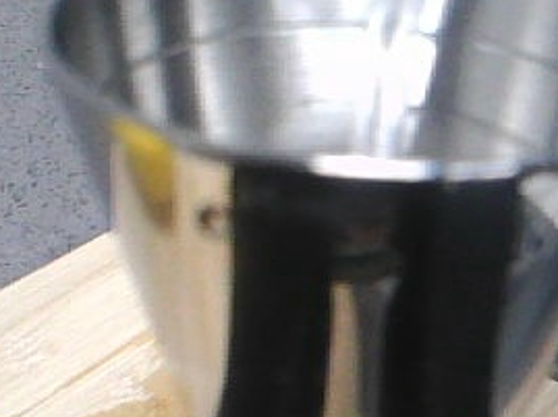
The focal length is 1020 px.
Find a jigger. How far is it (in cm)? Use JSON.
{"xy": [361, 312], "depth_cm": 6.3}
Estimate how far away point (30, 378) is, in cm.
30.8
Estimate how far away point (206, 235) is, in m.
0.066
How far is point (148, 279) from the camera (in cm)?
7.8
